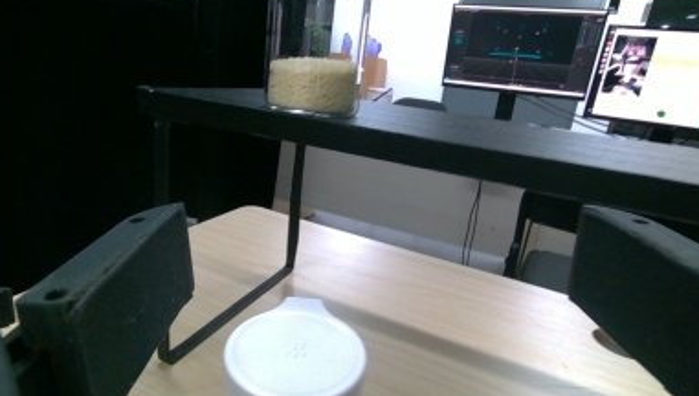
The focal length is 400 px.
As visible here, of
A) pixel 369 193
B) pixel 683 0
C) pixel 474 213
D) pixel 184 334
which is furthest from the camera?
pixel 683 0

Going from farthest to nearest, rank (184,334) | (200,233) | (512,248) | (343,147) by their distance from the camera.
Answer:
(512,248), (200,233), (184,334), (343,147)

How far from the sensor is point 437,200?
1.62 meters

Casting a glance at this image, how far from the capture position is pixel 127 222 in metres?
0.08

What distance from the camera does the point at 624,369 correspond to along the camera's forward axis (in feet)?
1.28

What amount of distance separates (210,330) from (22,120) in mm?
1117

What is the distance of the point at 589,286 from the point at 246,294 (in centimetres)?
38.6

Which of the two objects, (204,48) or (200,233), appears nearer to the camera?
(200,233)

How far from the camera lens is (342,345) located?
17.3 cm

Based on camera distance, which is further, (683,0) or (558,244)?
(683,0)

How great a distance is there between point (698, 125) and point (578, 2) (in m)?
2.94

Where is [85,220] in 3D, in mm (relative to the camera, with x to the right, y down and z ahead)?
(-905, 79, 1341)

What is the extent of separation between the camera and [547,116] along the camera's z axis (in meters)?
1.93

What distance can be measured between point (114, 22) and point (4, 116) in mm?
426

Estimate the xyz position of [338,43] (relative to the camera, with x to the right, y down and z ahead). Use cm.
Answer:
(-0.6, -8.5, 21.6)

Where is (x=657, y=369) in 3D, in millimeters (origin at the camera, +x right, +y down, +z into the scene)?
(54, 30, 71)

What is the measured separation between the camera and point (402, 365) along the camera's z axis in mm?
356

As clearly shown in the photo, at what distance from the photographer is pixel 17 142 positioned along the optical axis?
1.09 m

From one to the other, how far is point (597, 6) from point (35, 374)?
4.70 meters

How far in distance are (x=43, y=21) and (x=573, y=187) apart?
1365 mm

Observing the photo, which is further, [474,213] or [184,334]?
[474,213]

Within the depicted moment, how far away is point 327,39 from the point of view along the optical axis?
213 mm

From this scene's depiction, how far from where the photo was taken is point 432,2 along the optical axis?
430.5cm
